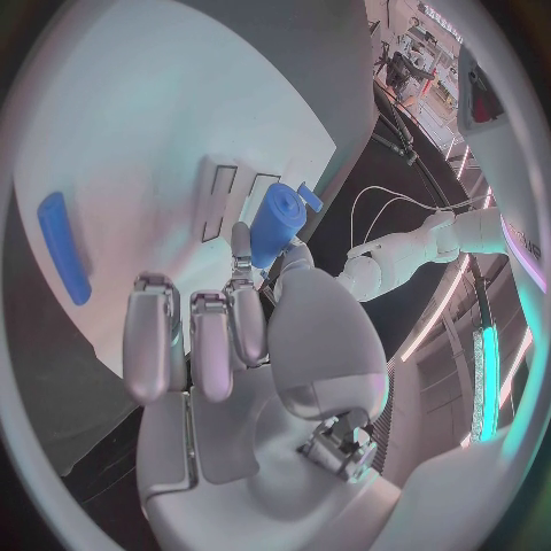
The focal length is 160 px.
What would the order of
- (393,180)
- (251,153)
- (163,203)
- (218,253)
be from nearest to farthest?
(163,203), (251,153), (218,253), (393,180)

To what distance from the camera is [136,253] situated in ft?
0.274

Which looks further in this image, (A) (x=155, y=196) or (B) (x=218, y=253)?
(B) (x=218, y=253)

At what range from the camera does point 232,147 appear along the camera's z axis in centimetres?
9.9

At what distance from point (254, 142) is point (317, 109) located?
4.14 inches

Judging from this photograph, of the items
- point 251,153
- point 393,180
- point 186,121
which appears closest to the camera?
point 186,121

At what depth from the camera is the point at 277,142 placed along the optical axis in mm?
133

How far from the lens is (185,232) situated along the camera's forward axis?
11.5 cm

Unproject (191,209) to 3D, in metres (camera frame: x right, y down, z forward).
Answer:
(-0.060, -0.040, 0.105)

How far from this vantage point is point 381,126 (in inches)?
18.87

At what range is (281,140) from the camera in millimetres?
135

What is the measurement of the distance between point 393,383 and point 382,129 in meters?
2.123

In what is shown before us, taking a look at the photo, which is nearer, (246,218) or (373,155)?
(246,218)

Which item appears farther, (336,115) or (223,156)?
(336,115)

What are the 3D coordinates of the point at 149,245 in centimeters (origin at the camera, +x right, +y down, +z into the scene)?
(-8.6, -1.7, 9.1)

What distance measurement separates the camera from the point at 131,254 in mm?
81

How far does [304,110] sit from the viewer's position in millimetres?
128

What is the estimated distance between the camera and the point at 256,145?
116 mm

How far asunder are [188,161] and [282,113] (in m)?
0.092

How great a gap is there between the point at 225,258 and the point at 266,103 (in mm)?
150

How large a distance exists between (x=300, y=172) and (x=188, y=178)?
174 millimetres

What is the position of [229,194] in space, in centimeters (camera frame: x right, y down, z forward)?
(-3.2, -5.1, 11.4)

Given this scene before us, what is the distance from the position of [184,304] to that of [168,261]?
76 mm
